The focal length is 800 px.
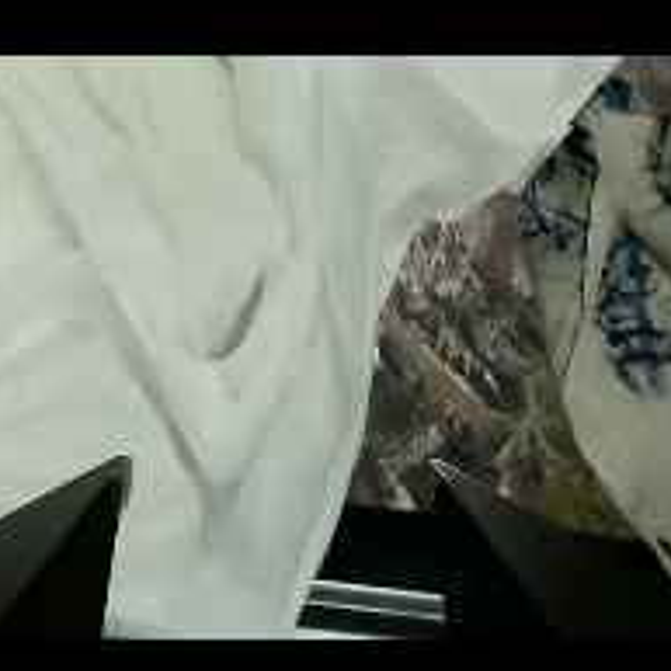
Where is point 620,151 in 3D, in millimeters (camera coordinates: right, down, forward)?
(147, -95, 437)

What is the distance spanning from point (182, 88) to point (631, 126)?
23.3 centimetres

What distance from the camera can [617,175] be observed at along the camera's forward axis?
17.14 inches

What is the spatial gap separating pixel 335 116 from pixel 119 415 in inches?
6.66

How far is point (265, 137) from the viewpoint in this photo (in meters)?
0.371

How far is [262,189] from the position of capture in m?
0.374

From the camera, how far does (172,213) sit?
367 mm

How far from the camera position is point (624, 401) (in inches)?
16.48

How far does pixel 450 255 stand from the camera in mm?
421

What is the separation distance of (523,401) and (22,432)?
0.246m

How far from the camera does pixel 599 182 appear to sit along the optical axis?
43.3cm

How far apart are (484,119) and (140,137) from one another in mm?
160

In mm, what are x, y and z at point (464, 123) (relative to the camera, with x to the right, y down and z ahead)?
(59, -98, 386)

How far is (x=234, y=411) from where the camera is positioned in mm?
352

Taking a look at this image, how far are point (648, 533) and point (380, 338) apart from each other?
166 millimetres

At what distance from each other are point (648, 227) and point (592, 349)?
0.070 meters

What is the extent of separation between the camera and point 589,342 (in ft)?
1.383

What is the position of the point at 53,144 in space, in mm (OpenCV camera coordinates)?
(-130, -89, 367)
